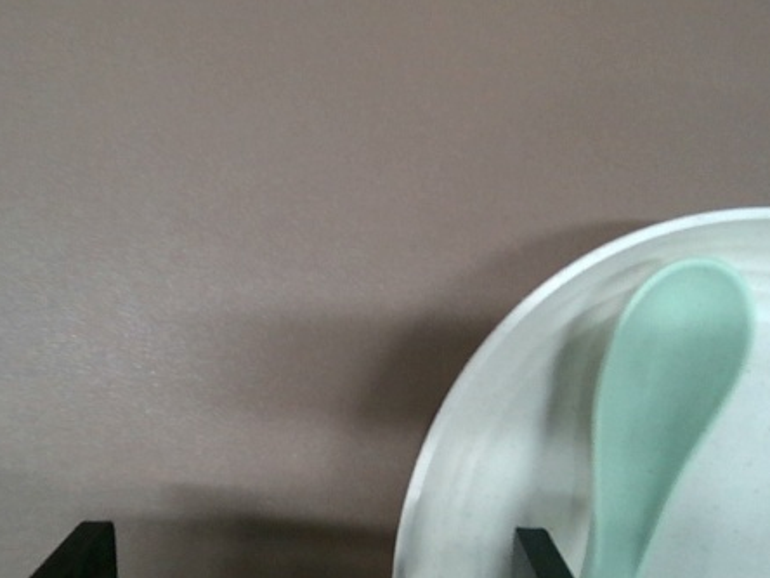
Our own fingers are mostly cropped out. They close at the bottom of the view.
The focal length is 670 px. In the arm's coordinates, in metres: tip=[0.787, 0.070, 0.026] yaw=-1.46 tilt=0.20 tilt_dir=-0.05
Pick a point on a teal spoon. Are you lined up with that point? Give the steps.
Teal spoon: at (677, 351)
Where the gripper would land: (318, 541)
Gap right in the image ≈ 0.100 m
Gap up in the image ≈ 0.051 m
Image right, in the arm's axes = (cos(yaw), sin(yaw)) = (cos(-1.46), sin(-1.46)) = (0.111, -0.994)
Image up, in the arm's axes = (-sin(yaw), cos(yaw)) = (0.994, 0.111)
Move = gap right × image right + gap up × image up = 0.100 × (0.111, -0.994) + 0.051 × (0.994, 0.111) = (0.062, -0.094) m
Goal = tip + move = (0.787, 0.070) + (0.062, -0.094) = (0.849, -0.024) m
Length of the move = √(0.062² + (-0.094)²) = 0.113 m
Lined up (within 0.02 m)? 0.113 ≥ 0.02, so no
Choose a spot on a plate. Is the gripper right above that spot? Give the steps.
Plate: at (503, 460)
Where the gripper would land: (318, 541)
Gap right in the image ≈ 0.053 m
Gap up in the image ≈ 0.021 m
Image right, in the arm's axes = (cos(yaw), sin(yaw)) = (cos(-1.46), sin(-1.46)) = (0.111, -0.994)
Image up, in the arm's axes = (-sin(yaw), cos(yaw)) = (0.994, 0.111)
Move = gap right × image right + gap up × image up = 0.053 × (0.111, -0.994) + 0.021 × (0.994, 0.111) = (0.027, -0.050) m
Goal = tip + move = (0.787, 0.070) + (0.027, -0.050) = (0.814, 0.020) m
Length of the move = √(0.027² + (-0.050)²) = 0.057 m
Lined up (within 0.02 m)? 0.057 ≥ 0.02, so no
